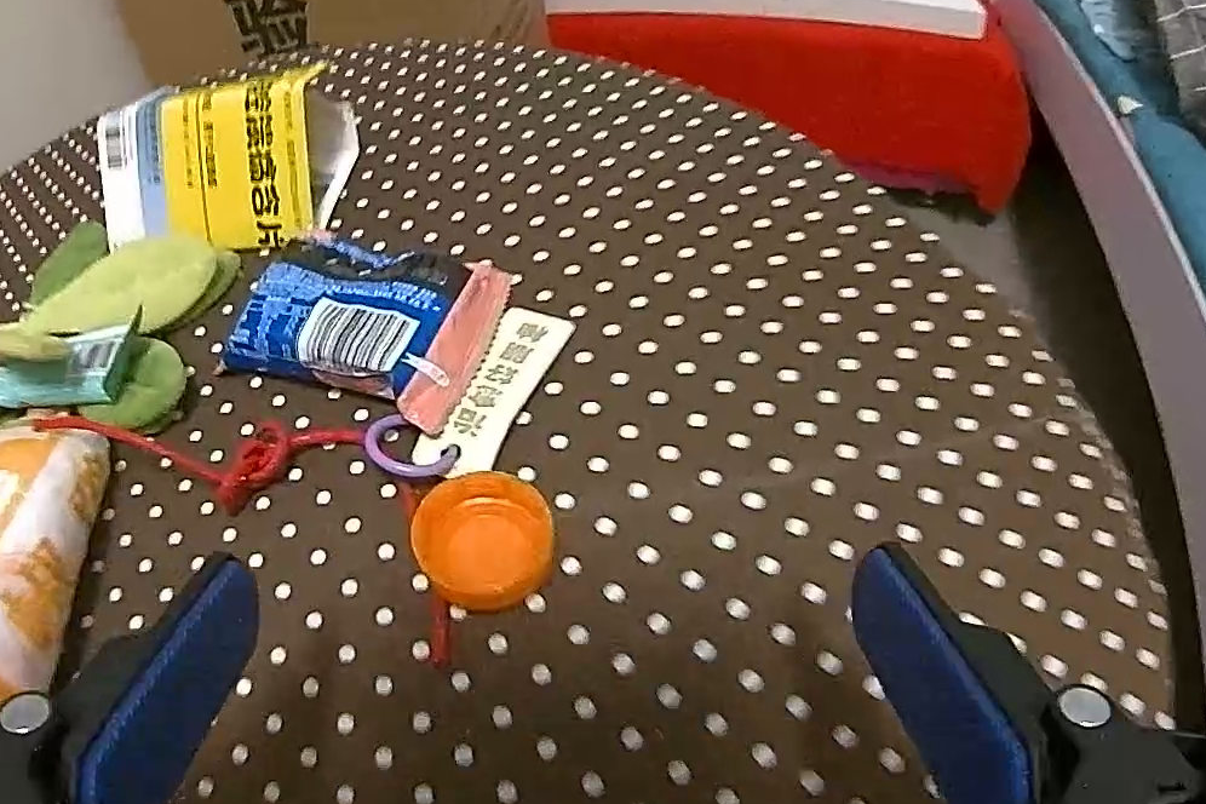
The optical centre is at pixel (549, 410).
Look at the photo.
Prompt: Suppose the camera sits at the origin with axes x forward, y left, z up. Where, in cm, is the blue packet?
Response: [18.8, 5.4, 0.8]

